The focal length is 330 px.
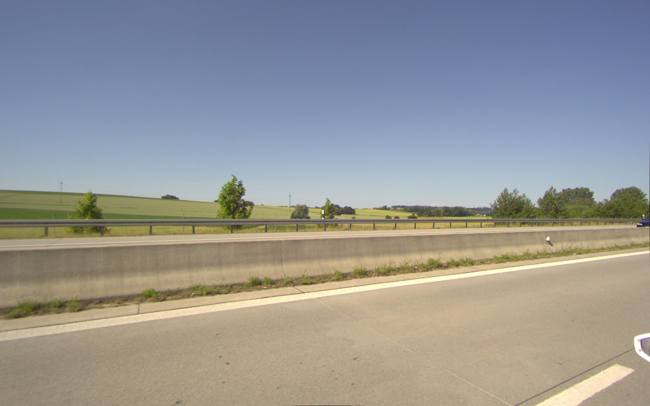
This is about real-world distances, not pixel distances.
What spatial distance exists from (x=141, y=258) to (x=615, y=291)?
8.38 metres

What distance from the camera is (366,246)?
7682 millimetres

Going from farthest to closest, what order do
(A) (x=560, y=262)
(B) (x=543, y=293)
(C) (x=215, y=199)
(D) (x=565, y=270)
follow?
(C) (x=215, y=199) → (A) (x=560, y=262) → (D) (x=565, y=270) → (B) (x=543, y=293)

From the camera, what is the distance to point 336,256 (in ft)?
23.8

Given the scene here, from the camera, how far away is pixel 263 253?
6.38m

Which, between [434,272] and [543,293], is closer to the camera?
[543,293]

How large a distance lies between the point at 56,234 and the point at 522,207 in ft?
142

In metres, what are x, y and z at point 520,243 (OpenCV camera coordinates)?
(6.26, 1.17, 10.82)

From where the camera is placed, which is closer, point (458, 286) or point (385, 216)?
point (458, 286)

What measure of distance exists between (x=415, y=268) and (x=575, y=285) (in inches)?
122

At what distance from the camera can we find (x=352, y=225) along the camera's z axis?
77.7ft

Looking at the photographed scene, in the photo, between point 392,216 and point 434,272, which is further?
point 392,216

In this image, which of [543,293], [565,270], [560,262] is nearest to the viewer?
[543,293]

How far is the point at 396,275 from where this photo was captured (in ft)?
23.3

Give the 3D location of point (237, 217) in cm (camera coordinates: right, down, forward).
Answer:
(-616, 79, 2270)

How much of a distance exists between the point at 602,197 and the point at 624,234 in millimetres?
51952

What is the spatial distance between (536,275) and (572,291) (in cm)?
132

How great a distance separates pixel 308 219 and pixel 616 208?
58.2 metres

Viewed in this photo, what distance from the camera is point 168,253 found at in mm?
5569

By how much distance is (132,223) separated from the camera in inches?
634

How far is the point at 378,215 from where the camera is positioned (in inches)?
935

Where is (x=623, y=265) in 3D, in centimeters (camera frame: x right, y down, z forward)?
(794, 156, 895)

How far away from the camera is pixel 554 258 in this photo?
9.85 metres
